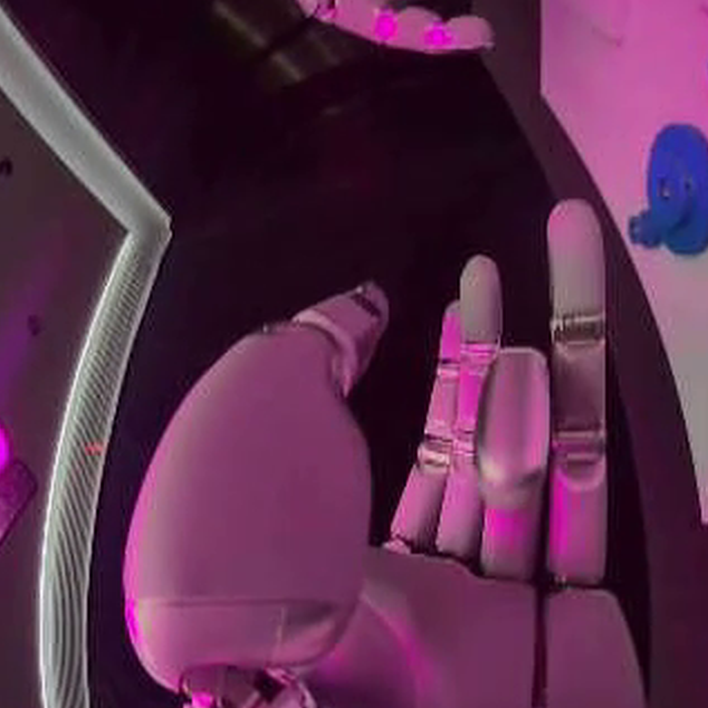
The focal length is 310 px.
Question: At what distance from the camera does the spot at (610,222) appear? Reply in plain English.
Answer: Close to 22cm.

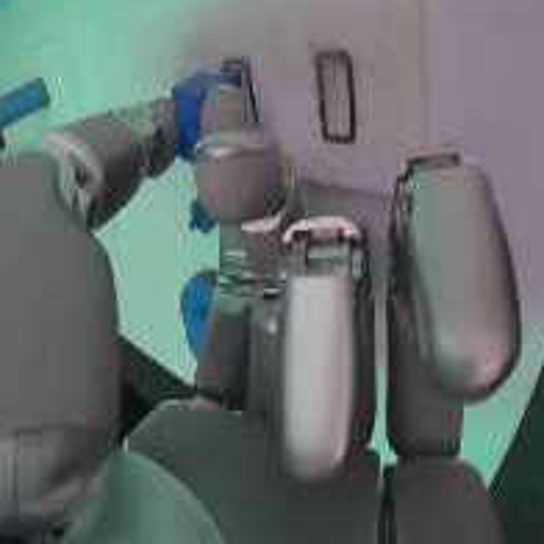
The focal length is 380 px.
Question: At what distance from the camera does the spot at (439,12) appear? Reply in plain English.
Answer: Close to 9cm.

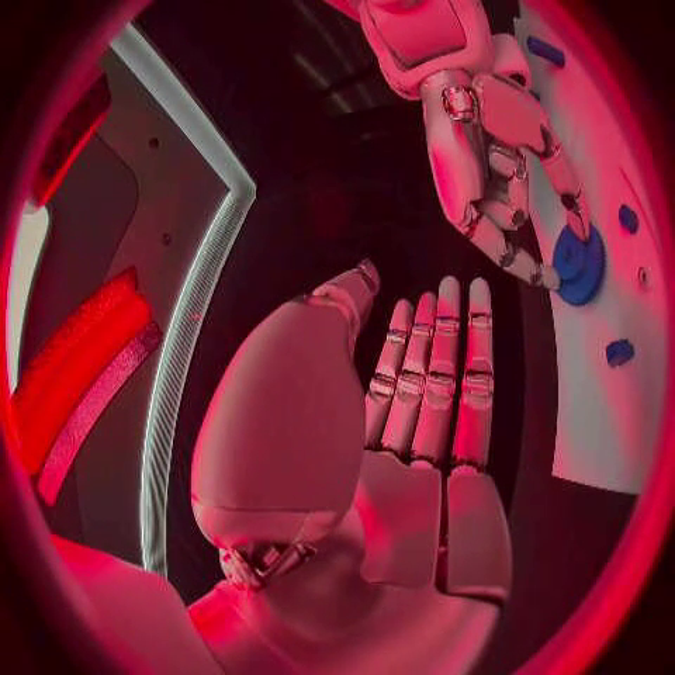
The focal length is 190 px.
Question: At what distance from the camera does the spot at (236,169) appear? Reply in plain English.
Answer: Close to 112cm.

